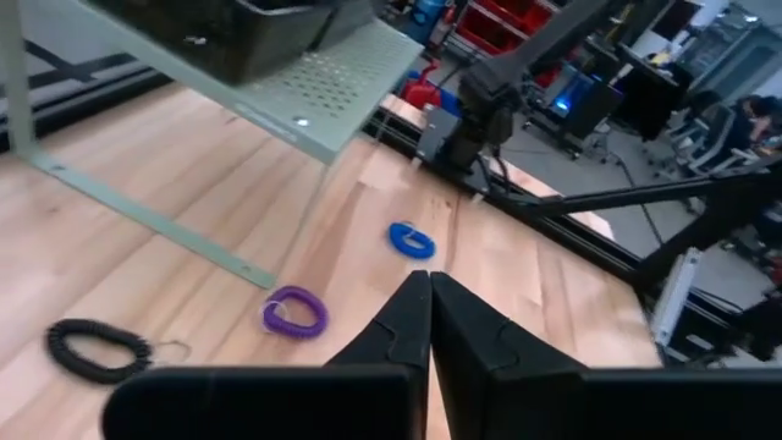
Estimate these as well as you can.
Q1. Tell me the width of the purple coil located at <281, 325> in the real world.
1: 5.1 centimeters 2: 2.1 centimeters 3: 7.8 centimeters 4: 3.3 centimeters
A1. 1

Q2. The black coil located at <102, 374> — depth?
1: 23.4 centimeters 2: 10.8 centimeters
A2. 1

Q3. Kindly provide the distance between the purple coil located at <281, 325> and the black coil located at <102, 374>.
1: 11.5 centimeters 2: 18.2 centimeters 3: 28.8 centimeters
A3. 1

